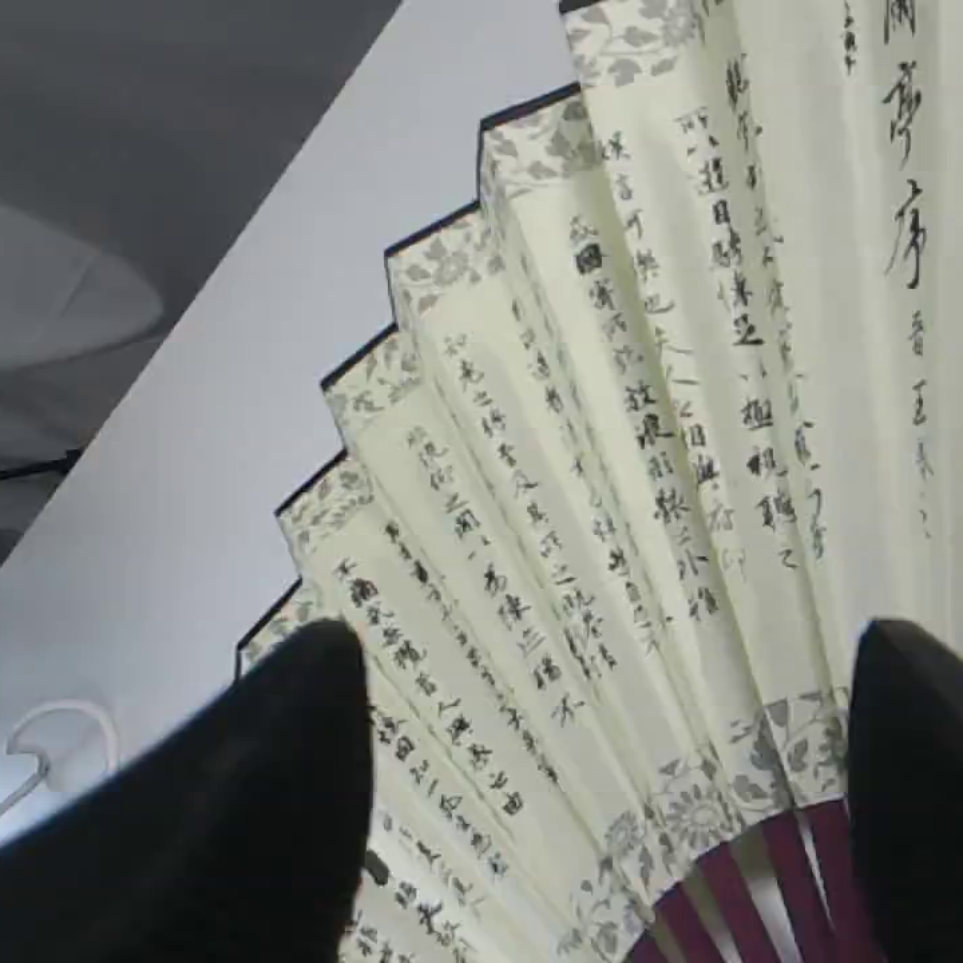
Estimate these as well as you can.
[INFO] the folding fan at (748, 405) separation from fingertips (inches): 6.4
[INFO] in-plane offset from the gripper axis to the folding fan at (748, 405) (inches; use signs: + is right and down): 1.3, 0.9
